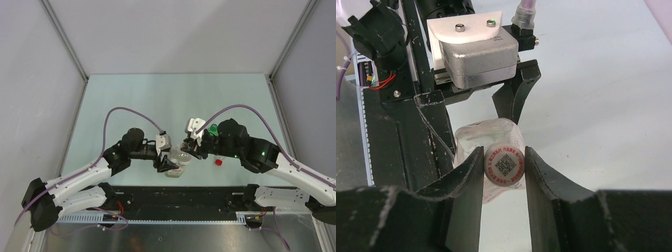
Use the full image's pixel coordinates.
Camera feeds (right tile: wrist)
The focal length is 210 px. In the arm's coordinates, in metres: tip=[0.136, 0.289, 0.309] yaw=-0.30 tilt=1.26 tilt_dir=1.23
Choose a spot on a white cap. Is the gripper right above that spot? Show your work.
White cap: pixel (504, 165)
Going straight down, the gripper lands at: (504, 150)
Gap right in the image ≈ -0.001 m
Gap up in the image ≈ -0.013 m
Image right, in the arm's axes = (cos(yaw), sin(yaw)) = (cos(-0.30), sin(-0.30)) = (0.955, -0.296)
Image up, in the arm's axes = (-sin(yaw), cos(yaw)) = (0.296, 0.955)
Move = gap right · image right + gap up · image up = -0.001 · (0.955, -0.296) + (-0.013) · (0.296, 0.955) = (-0.005, -0.012) m
Goal = tip + move = (0.136, 0.289) + (-0.005, -0.012) = (0.131, 0.277) m
Length of the move = √((-0.005)² + (-0.012)²) = 0.013 m
Lined up (within 0.02 m)? 0.013 < 0.02, so yes
